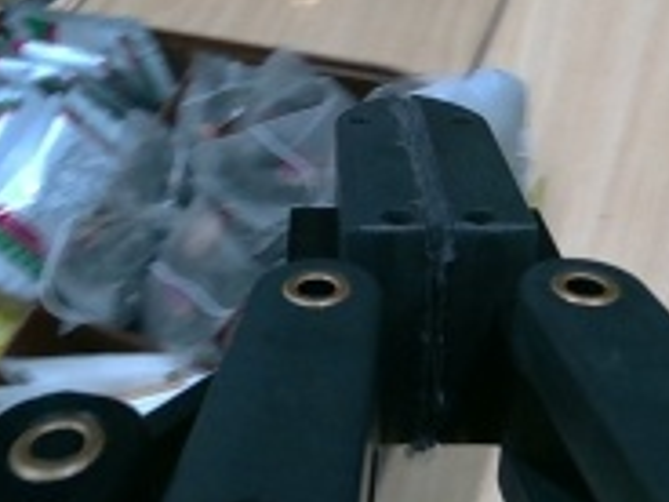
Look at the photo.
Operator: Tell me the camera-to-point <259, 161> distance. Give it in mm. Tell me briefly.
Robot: Looks like 279 millimetres.
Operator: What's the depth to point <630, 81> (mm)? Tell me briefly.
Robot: Looks like 347 millimetres.
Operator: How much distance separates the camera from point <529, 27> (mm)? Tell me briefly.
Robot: About 378 millimetres from the camera.
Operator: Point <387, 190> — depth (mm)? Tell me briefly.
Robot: Estimated at 96 millimetres.
